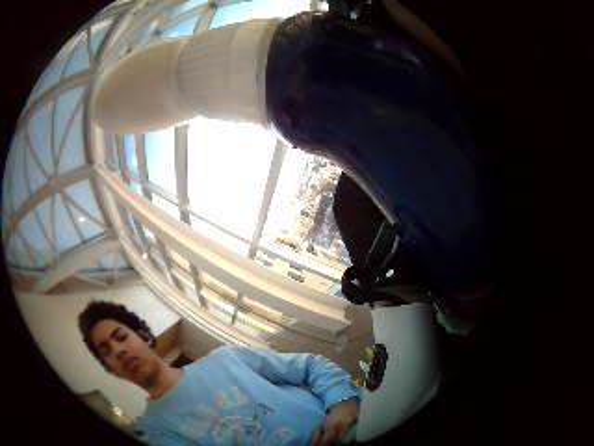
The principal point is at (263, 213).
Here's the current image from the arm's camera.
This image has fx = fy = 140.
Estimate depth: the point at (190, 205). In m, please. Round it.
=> Approximately 2.03 m.
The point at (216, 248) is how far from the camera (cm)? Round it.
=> The point at (216, 248) sits about 151 cm away.
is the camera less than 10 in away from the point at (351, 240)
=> nope
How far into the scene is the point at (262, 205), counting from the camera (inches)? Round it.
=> About 54 in from the camera.
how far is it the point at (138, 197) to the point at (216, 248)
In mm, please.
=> Close to 1673 mm.
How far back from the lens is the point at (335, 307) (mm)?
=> Estimated at 1117 mm.
